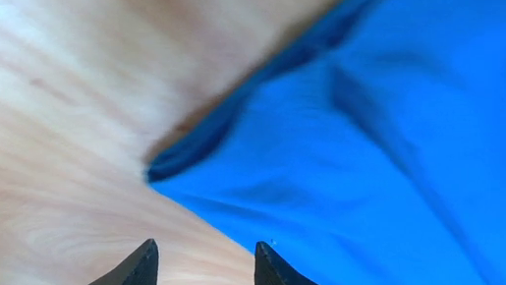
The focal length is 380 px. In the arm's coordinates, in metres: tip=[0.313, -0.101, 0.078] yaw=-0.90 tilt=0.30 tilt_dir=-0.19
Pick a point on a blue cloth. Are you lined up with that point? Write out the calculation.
Blue cloth: at (362, 155)
Where the gripper would land: (178, 165)
Gap right in the picture ~ 0.102 m
Gap up in the picture ~ -0.004 m
Picture right, in the arm's axes = (cos(yaw), sin(yaw)) = (cos(-0.90), sin(-0.90)) = (0.622, -0.783)
Picture up, in the arm's axes = (-sin(yaw), cos(yaw)) = (0.783, 0.622)
Move = gap right * picture right + gap up * picture up = 0.102 * (0.622, -0.783) + (-0.004) * (0.783, 0.622) = (0.060, -0.082) m
Goal = tip + move = (0.313, -0.101) + (0.060, -0.082) = (0.373, -0.183) m
Length of the move = sqrt(0.060**2 + (-0.082)**2) = 0.102 m
Lined up (within 0.02 m)? 0.102 >= 0.02, so no
